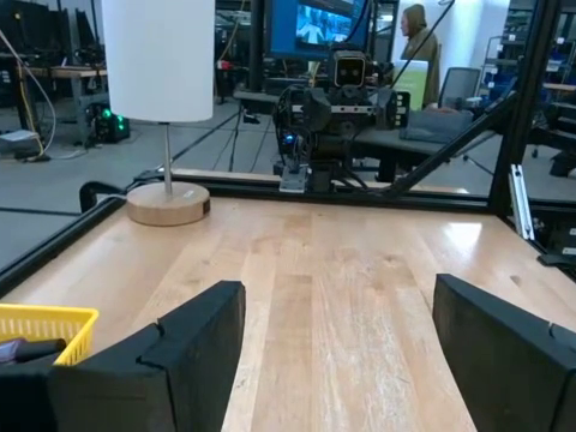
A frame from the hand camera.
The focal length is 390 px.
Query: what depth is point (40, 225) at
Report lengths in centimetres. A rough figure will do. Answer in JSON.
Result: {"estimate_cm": 242}
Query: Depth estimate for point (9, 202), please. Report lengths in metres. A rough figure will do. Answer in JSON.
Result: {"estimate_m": 2.71}
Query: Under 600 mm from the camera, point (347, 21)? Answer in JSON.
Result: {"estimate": false}
